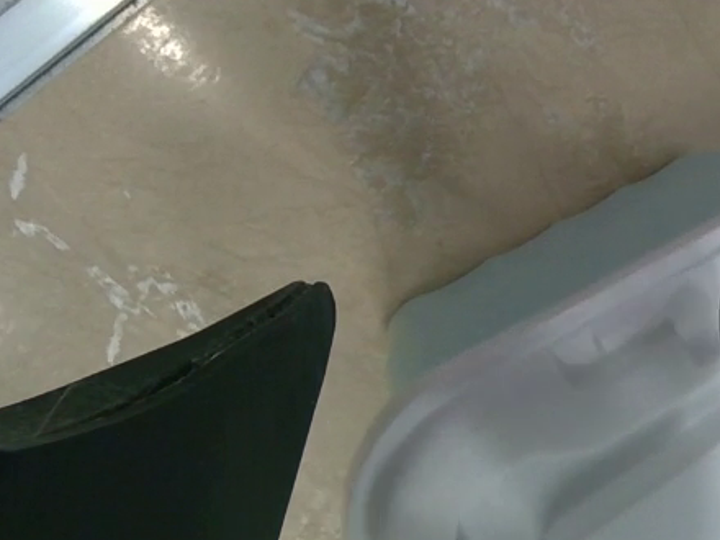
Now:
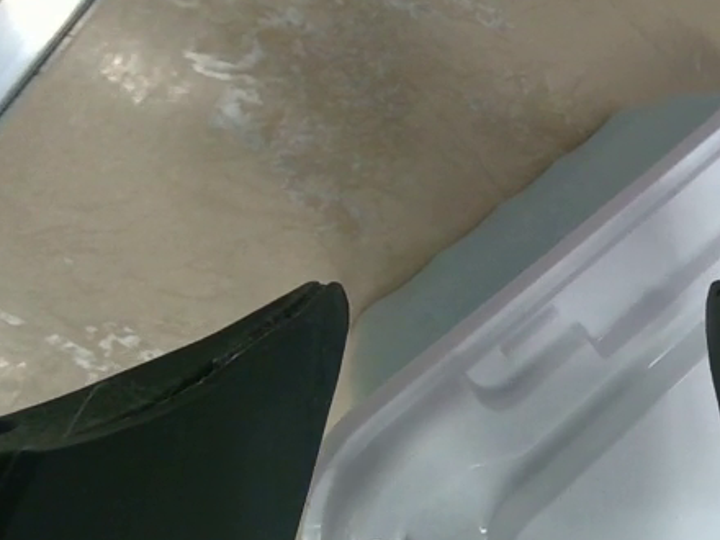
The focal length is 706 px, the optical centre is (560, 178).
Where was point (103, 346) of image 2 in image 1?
[141, 288]
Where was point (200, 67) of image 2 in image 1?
[298, 27]
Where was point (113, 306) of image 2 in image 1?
[160, 249]
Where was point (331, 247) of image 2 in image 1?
[384, 233]
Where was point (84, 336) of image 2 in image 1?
[124, 274]
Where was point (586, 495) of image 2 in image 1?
[657, 526]
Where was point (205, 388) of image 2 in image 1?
on the gripper
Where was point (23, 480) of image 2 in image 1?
on the gripper
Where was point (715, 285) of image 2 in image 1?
on the gripper
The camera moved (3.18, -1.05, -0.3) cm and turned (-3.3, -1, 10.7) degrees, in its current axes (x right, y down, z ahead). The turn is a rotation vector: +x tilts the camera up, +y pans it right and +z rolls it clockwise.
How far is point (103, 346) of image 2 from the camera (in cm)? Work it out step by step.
Match in image 1: (141, 288)
Lens distortion: small
Corrected for the turn = (141, 288) rotated by (3.3, 1, -10.7) degrees = (185, 319)
Parallax in x = 185 − 103 = 82 px
Pixels from centre = 185 − 560 = -375 px
Depth = (focal length × move right − pixels from centre × move ahead) / parallax = (706 × 3.18 − (-375) × (-0.3)) / 82 = (2245.08 − 112.5) / 82 = 2132.58 / 82 = 26.0 cm
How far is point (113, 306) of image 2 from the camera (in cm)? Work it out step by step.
Match in image 1: (160, 249)
Lens distortion: small
Corrected for the turn = (160, 249) rotated by (3.3, 1, -10.7) degrees = (195, 278)
Parallax in x = 195 − 113 = 82 px
Pixels from centre = 195 − 560 = -365 px
Depth = (focal length × move right − pixels from centre × move ahead) / parallax = (706 × 3.18 − (-365) × (-0.3)) / 82 = (2245.08 − 109.5) / 82 = 2135.58 / 82 = 26.0 cm
